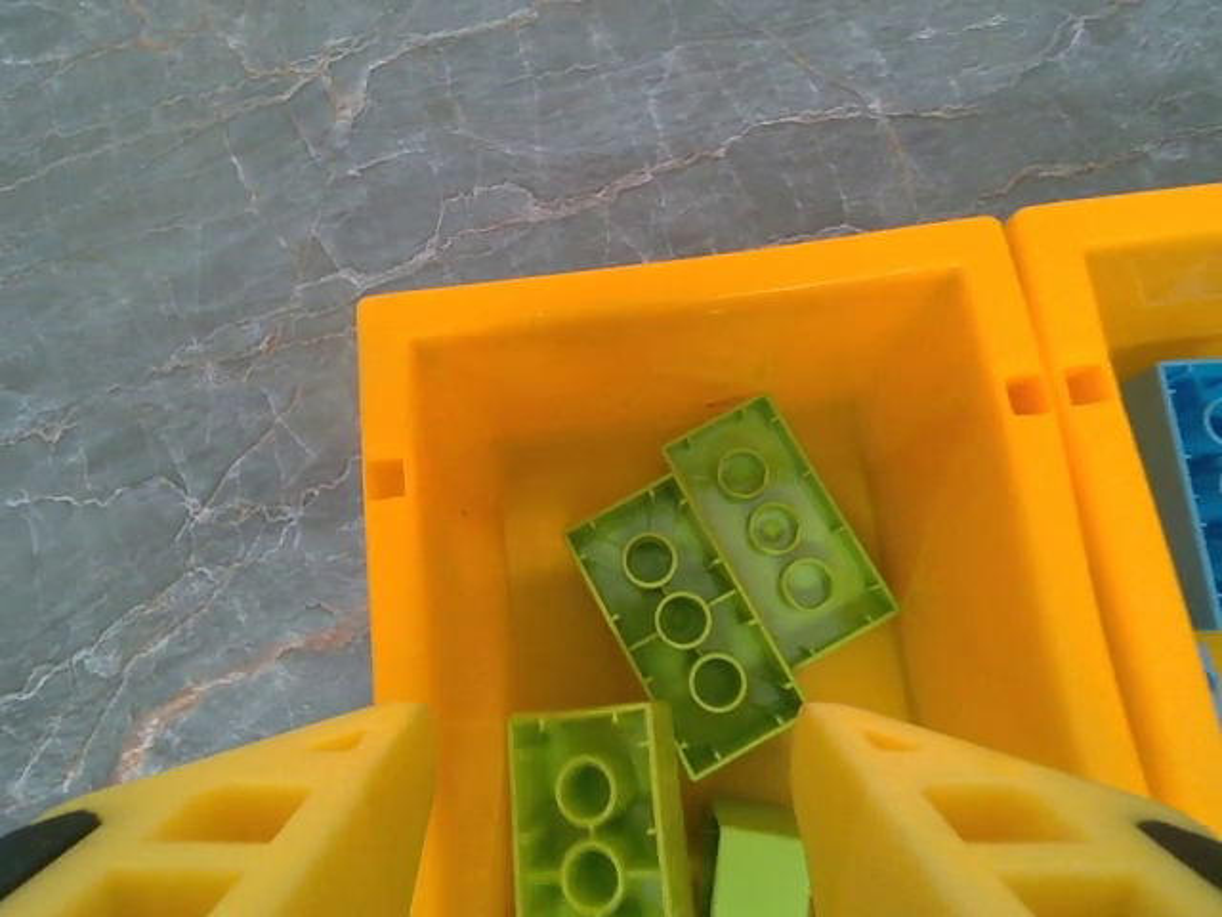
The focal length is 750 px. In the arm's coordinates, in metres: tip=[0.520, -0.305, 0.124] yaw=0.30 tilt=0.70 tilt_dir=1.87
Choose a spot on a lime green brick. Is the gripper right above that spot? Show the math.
Lime green brick: pixel (600, 845)
Where the gripper would land: (616, 702)
Offset right in the picture: about -0.003 m
Offset up in the picture: about -0.026 m
Picture right, in the arm's axes = (cos(yaw), sin(yaw)) = (cos(0.30), sin(0.30)) = (0.955, 0.296)
Picture up, in the arm's axes = (-sin(yaw), cos(yaw)) = (-0.296, 0.955)
Move = offset right * picture right + offset up * picture up = -0.003 * (0.955, 0.296) + (-0.026) * (-0.296, 0.955) = (0.005, -0.026) m
Goal = tip + move = (0.520, -0.305) + (0.005, -0.026) = (0.525, -0.331) m
Distance to move = sqrt(0.005^2 + (-0.026)^2) = 0.026 m
Lined up (within 0.02 m)? 0.026 >= 0.02, so no
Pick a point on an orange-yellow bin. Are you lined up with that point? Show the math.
Orange-yellow bin: pixel (524, 402)
Where the gripper would land: (616, 702)
Offset right in the picture: about -0.019 m
Offset up in the picture: about 0.066 m
Picture right, in the arm's axes = (cos(yaw), sin(yaw)) = (cos(0.30), sin(0.30)) = (0.955, 0.296)
Picture up, in the arm's axes = (-sin(yaw), cos(yaw)) = (-0.296, 0.955)
Move = offset right * picture right + offset up * picture up = -0.019 * (0.955, 0.296) + 0.066 * (-0.296, 0.955) = (-0.038, 0.057) m
Goal = tip + move = (0.520, -0.305) + (-0.038, 0.057) = (0.482, -0.248) m
Distance to move = sqrt((-0.038)^2 + 0.057^2) = 0.069 m
Lined up (within 0.02 m)? 0.069 >= 0.02, so no
